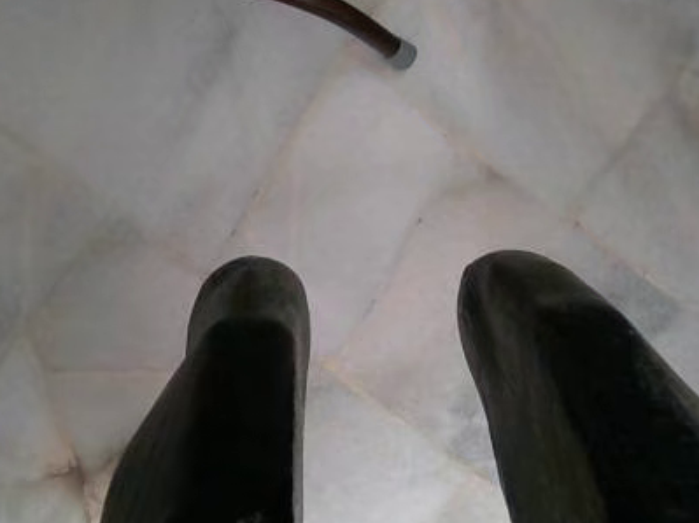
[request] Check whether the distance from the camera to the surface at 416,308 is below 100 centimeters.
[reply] Yes
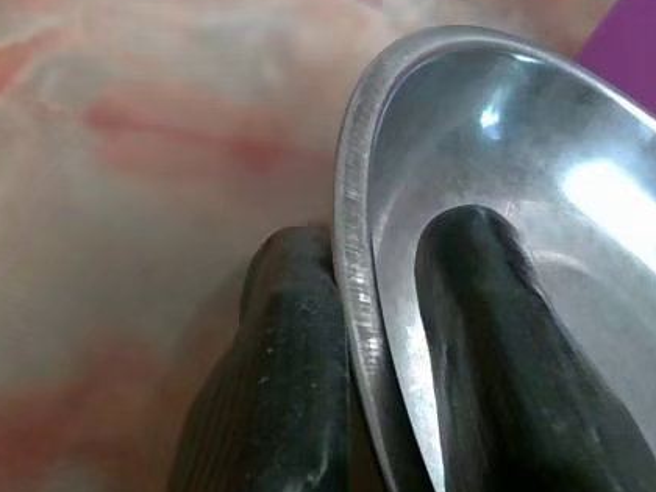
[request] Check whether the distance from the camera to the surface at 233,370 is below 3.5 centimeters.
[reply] No
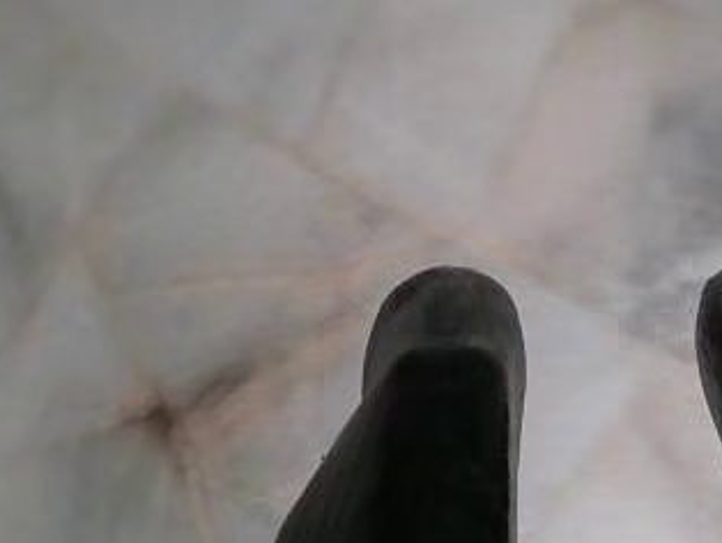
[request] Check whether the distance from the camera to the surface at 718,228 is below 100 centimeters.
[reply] Yes
